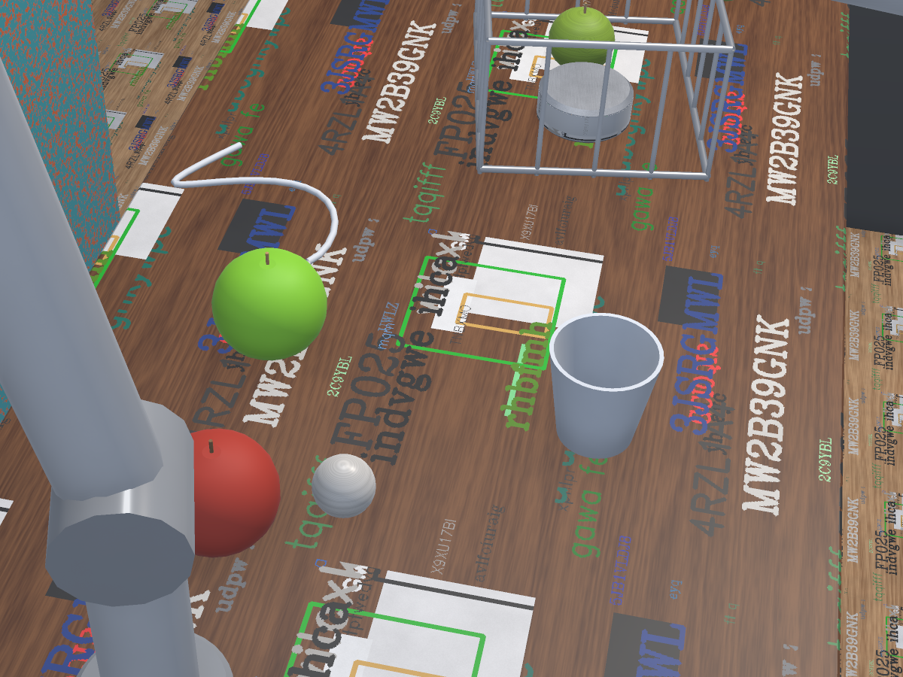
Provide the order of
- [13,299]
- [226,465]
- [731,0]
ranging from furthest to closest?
1. [731,0]
2. [226,465]
3. [13,299]

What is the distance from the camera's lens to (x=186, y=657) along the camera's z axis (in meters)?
0.841

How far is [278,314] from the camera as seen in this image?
1.084 m

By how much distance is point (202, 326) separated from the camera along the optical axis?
1.160 metres

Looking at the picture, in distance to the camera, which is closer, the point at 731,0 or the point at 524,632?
the point at 524,632

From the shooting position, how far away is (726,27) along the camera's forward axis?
1.254 m

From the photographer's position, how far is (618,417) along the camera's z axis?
40.93 inches

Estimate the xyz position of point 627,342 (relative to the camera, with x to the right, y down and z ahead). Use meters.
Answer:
(0.124, 0.003, 1.076)

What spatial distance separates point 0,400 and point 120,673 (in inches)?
44.73

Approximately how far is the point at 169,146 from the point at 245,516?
18.86 inches

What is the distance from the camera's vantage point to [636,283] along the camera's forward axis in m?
1.219

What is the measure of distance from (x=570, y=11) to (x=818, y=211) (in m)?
0.305

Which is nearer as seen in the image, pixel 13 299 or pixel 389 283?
pixel 13 299

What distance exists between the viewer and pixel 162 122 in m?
2.868

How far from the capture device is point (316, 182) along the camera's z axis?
1.298 meters

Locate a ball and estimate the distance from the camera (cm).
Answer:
[343, 486], 99.8 cm

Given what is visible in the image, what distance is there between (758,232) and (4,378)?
0.758m

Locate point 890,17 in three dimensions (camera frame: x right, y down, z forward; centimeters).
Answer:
(70.0, -51.2, 243.2)
